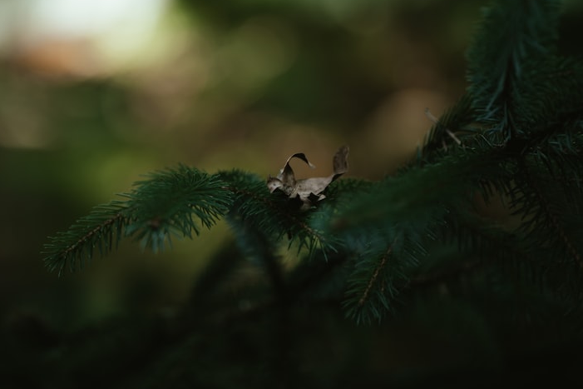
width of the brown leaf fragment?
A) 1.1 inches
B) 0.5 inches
A
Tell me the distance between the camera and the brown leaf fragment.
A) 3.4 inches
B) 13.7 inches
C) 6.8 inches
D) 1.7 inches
B
